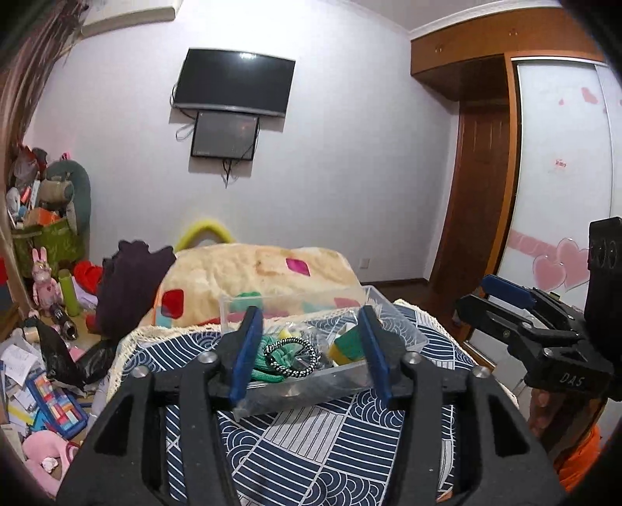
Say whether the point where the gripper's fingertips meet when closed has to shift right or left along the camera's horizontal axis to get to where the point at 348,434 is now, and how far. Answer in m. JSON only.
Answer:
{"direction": "right", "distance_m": 0.042}

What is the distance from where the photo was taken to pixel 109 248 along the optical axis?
123.1cm

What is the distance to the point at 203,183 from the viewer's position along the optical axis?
1380 mm

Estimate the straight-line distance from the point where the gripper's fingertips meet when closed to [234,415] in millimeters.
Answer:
193

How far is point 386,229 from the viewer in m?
2.028

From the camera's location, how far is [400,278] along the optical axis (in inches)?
90.98

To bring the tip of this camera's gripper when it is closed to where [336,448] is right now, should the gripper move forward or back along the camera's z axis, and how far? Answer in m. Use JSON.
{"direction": "forward", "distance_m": 0.066}

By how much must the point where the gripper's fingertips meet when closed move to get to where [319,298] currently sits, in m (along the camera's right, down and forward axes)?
(0.012, 0.041, 0.256)

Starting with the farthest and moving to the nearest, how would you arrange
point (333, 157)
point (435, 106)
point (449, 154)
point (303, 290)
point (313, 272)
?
1. point (449, 154)
2. point (435, 106)
3. point (333, 157)
4. point (313, 272)
5. point (303, 290)

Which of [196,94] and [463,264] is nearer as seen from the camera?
[196,94]

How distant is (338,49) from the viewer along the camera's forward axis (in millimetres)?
1333

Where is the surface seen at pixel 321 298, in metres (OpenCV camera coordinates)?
(0.015, 0.077, 0.388)

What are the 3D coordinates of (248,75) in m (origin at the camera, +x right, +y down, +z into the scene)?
(-0.400, -1.108, 1.164)

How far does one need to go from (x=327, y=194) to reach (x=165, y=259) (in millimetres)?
1258

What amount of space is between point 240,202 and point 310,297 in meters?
1.291

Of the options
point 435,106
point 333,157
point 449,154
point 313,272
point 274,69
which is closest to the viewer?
point 313,272

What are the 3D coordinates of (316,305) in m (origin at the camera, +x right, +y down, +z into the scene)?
(0.007, 0.090, 0.392)

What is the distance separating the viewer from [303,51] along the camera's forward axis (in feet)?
4.153

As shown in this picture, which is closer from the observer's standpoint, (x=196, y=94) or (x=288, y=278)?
(x=288, y=278)

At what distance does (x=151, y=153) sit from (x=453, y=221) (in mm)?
2600

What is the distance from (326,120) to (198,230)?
117.0 cm

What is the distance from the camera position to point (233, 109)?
4.008ft

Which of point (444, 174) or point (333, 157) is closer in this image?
point (333, 157)

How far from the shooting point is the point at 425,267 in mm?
2408

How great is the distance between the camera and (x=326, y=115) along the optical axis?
1.508 m

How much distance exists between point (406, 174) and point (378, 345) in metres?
2.128

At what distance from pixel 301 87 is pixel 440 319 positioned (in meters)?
2.144
